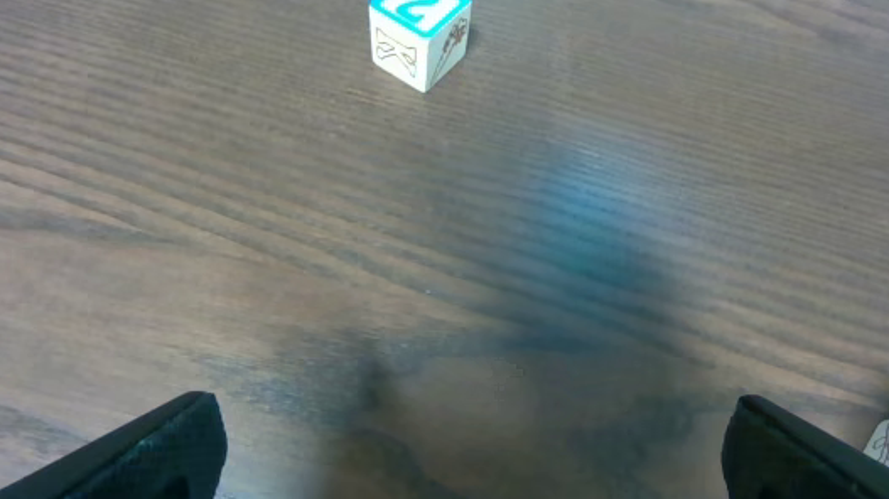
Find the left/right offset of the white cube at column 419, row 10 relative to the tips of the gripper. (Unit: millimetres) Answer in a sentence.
Taken left-right from the claw, the white cube at column 419, row 10 is located 19 mm to the left.
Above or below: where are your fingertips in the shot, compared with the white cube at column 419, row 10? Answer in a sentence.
In the shot, the fingertips are below the white cube at column 419, row 10.
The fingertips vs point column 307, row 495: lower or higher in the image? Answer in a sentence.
The fingertips are higher in the image.
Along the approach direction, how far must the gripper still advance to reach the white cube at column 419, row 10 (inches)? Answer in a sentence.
Along the gripper's pointing direction, the white cube at column 419, row 10 lies ahead of the fingertips by 5.9 in.
